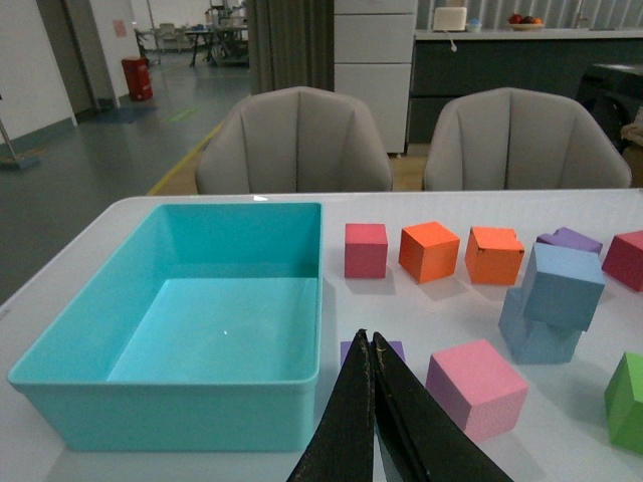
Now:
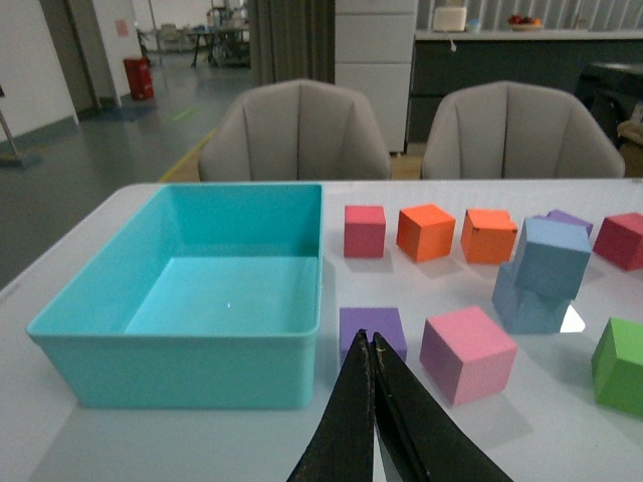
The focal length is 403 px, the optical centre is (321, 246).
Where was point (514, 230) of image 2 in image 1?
[521, 250]
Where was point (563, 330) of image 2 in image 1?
[574, 359]
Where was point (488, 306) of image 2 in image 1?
[495, 333]
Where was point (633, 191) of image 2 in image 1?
[640, 202]
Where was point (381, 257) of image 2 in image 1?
[383, 278]
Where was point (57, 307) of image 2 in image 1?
[43, 348]
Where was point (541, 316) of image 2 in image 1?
[551, 346]
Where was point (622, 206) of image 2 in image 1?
[630, 219]
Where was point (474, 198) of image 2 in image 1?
[478, 211]
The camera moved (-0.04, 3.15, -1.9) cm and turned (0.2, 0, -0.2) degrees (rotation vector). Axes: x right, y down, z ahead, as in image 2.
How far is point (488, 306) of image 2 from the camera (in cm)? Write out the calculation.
Same point in image 1: (495, 333)
Lens distortion: small
Corrected for the turn = (495, 333) rotated by (-0.2, 0, 0.2) degrees = (495, 335)
Shift in y = 335 - 306 = 29 px
Pixels from centre = 335 - 246 = 89 px
Depth = (focal length * move down - pixels from centre * move ahead) / shift = (403 * 3.15 - 89 * (-1.9)) / 29 = (1269.45 - (-169.1)) / 29 = 1438.55 / 29 = 49.6 cm
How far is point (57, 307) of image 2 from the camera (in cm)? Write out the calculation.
Same point in image 1: (43, 348)
Lens distortion: small
Corrected for the turn = (43, 348) rotated by (-0.2, 0, 0.2) degrees = (42, 349)
Shift in y = 349 - 307 = 42 px
Pixels from centre = 349 - 246 = 103 px
Depth = (focal length * move down - pixels from centre * move ahead) / shift = (403 * 3.15 - 103 * (-1.9)) / 42 = (1269.45 - (-195.7)) / 42 = 1465.15 / 42 = 34.9 cm
